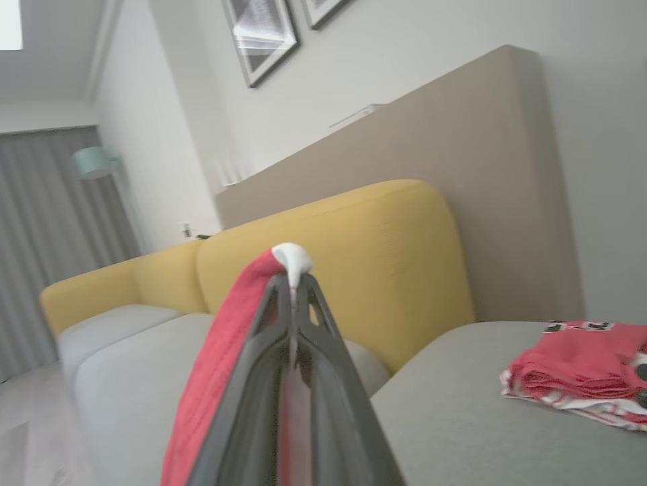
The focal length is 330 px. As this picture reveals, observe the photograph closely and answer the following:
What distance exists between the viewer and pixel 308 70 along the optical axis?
1441mm

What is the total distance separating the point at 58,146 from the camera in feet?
9.208

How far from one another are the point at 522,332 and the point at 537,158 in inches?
16.86

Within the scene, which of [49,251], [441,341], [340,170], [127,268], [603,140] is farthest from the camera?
[49,251]

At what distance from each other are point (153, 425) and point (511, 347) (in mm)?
639

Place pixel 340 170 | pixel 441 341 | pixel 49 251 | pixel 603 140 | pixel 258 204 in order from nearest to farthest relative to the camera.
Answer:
1. pixel 441 341
2. pixel 603 140
3. pixel 340 170
4. pixel 258 204
5. pixel 49 251

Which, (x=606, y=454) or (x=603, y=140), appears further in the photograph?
(x=603, y=140)

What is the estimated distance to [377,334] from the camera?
0.777 metres

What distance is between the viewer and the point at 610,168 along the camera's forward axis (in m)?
0.850

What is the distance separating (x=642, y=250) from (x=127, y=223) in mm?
3577

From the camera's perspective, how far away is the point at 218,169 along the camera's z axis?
1.833 meters

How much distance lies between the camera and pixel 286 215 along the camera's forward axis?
3.349 ft

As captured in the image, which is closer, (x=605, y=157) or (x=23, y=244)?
(x=605, y=157)

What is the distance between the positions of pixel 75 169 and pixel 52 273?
99.7 centimetres

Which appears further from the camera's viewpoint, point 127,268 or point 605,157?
point 127,268

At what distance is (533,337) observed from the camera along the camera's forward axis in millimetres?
556

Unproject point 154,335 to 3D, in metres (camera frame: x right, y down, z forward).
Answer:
(-0.638, 0.348, 1.174)

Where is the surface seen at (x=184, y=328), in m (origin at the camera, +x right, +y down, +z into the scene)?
(-0.521, 0.319, 1.178)

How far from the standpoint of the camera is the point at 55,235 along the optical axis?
2.703m

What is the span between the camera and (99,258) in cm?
292.3

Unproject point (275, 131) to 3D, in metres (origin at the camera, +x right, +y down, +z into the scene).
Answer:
(-0.249, -0.567, 1.694)

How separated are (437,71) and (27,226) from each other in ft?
10.785

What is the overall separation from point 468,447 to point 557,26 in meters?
0.992
